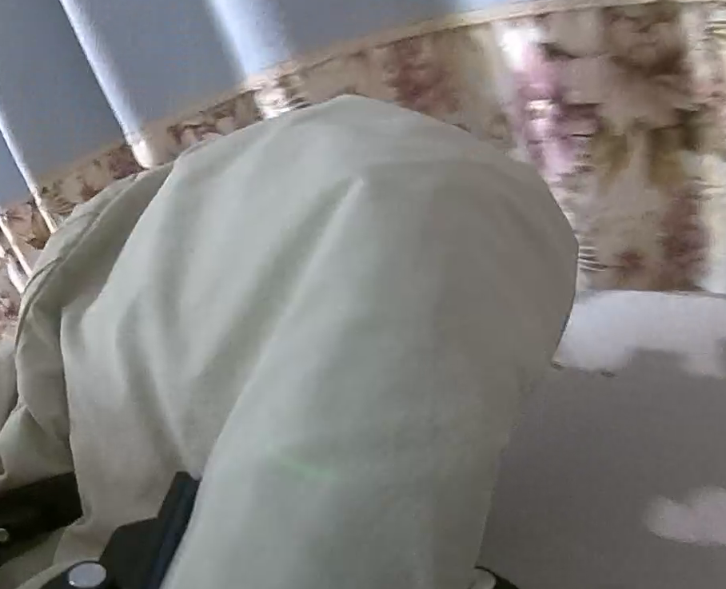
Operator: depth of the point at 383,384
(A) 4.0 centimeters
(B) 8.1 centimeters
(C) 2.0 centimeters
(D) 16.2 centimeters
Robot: B
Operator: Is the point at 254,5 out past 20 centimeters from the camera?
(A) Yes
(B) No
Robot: A
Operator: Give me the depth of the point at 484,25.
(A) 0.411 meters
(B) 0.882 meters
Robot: A
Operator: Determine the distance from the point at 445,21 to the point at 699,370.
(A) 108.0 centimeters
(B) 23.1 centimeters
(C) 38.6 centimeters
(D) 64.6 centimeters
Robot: C
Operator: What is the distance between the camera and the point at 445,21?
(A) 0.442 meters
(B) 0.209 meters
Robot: A
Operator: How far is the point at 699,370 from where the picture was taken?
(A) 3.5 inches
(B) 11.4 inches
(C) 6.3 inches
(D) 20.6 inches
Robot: B
